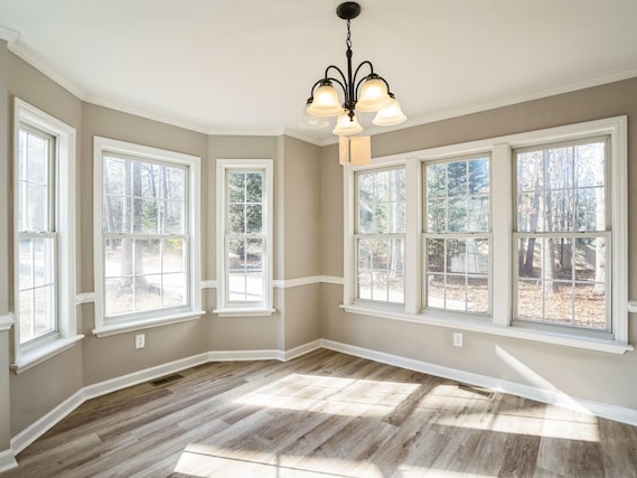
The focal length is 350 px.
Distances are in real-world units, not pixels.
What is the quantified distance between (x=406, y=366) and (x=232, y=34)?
3.44m

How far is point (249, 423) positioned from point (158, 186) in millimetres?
2433

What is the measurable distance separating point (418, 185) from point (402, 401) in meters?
2.10

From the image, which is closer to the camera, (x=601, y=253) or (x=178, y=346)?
(x=601, y=253)

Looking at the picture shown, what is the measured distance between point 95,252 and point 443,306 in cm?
340

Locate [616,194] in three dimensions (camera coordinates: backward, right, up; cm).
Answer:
(-271, 226, 34)

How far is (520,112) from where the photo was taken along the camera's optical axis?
3120 mm

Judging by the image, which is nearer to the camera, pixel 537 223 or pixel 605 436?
pixel 605 436

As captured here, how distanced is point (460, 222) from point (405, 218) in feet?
1.79

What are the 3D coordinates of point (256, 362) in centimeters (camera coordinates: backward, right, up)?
(-388, -70, -139)

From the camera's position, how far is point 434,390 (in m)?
3.22

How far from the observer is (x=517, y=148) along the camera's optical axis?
3217mm

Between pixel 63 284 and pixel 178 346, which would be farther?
pixel 178 346

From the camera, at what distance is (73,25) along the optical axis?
1.98 meters

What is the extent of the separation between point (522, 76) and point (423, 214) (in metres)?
1.48

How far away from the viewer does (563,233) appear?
299 cm

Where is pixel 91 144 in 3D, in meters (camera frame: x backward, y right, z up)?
(-2.97, -2.00, 0.82)

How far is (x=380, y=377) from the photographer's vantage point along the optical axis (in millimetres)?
3500

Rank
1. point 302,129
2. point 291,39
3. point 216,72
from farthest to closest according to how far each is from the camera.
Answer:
point 302,129, point 216,72, point 291,39

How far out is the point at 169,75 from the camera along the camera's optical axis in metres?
2.62

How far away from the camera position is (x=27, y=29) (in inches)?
79.3

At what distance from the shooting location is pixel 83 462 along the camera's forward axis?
212cm

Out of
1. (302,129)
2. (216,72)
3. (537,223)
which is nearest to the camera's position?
(216,72)
